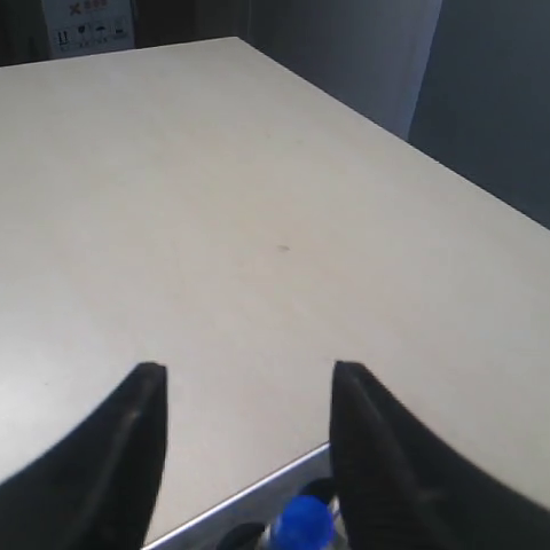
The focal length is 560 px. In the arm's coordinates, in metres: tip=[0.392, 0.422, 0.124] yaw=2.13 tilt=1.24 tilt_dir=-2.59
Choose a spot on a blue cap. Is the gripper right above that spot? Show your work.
Blue cap: at (305, 526)
Going straight down, the gripper lands at: (240, 529)
Error right in the picture ≈ 0.013 m
Error up in the picture ≈ -0.014 m
Picture right, in the arm's axes = (cos(yaw), sin(yaw)) = (cos(2.13), sin(2.13)) = (-0.531, 0.848)
Picture up, in the arm's axes = (-sin(yaw), cos(yaw)) = (-0.848, -0.531)
Move = error right × picture right + error up × picture up = 0.013 × (-0.531, 0.848) + (-0.014) × (-0.848, -0.531) = (0.005, 0.018) m
Goal = tip + move = (0.392, 0.422) + (0.005, 0.018) = (0.397, 0.440) m
Distance to move = √(0.005² + 0.018²) = 0.019 m
Lined up (within 0.02 m)? 0.019 < 0.02, so yes
